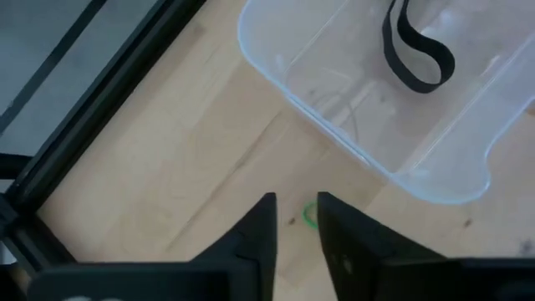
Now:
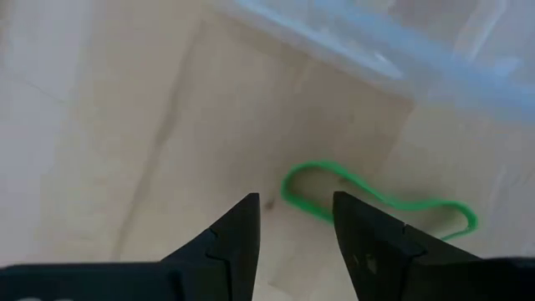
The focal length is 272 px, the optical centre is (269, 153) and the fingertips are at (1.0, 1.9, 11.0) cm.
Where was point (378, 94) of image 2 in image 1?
[365, 174]
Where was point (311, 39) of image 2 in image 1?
[331, 135]
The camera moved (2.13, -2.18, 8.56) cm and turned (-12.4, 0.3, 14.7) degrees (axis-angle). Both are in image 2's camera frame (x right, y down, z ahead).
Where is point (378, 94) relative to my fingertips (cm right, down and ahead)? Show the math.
Same point in image 1: (365, 174)
Lens distortion: small
With the camera's turn undone = (365, 174) rotated by (12.4, -0.3, -14.7) degrees = (360, 90)
Disparity in x = 360 - 378 = -18 px
Pixels from centre = 360 - 269 = 91 px
Depth = (focal length * move right - pixels from centre * move ahead) / disparity = (272 * 2.13 - 91 * 8.56) / (-18) = (579.36 - 778.96) / (-18) = -199.6 / (-18) = 11.1 cm
Right of the camera = (x - centre x) * depth / focal length = (378 - 269) * 11.1 / 272 = 4.4 cm
Down from the camera = (y - centre y) * depth / focal length = (94 - 153) * 11.1 / 272 = -2.4 cm
Offset = (right, down, depth) - fingertips = (4.4, -2.4, 11.1) - (1.0, 1.9, 11.0) = (3.4, -4.3, 0.1) cm
Is that point where the fingertips would close? no
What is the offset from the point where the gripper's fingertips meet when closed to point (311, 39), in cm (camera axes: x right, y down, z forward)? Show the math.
Same point in image 1: (331, 135)
Lens distortion: small
With the camera's turn undone = (331, 135) rotated by (12.4, -0.3, -14.7) degrees = (318, 59)
Disparity in y = 59 - 39 = 20 px
Pixels from centre = 59 - 153 = -94 px
Depth = (focal length * move down - pixels from centre * move ahead) / disparity = (272 * (-2.18) - (-94) * 8.56) / 20 = (-592.96 - (-804.64)) / 20 = 211.68 / 20 = 10.6 cm
Right of the camera = (x - centre x) * depth / focal length = (311 - 269) * 10.6 / 272 = 1.6 cm
Down from the camera = (y - centre y) * depth / focal length = (39 - 153) * 10.6 / 272 = -4.4 cm
Offset = (right, down, depth) - fingertips = (1.6, -4.4, 10.6) - (1.0, 1.9, 11.0) = (0.6, -6.3, -0.4) cm
Is that point where the fingertips would close? no
